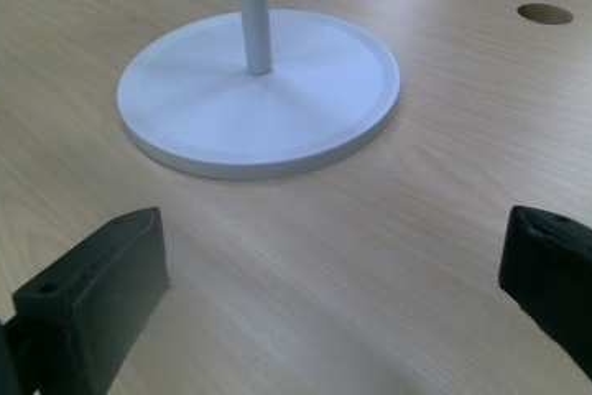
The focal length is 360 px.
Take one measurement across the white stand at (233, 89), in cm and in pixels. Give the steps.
Real size ≈ 19.8 cm
Opposite edges: (119, 89), (398, 89)
Size in pixels = 398 - 119 = 279 px
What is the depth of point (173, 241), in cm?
18.2
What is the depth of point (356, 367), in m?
0.141
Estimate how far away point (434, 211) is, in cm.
19.1
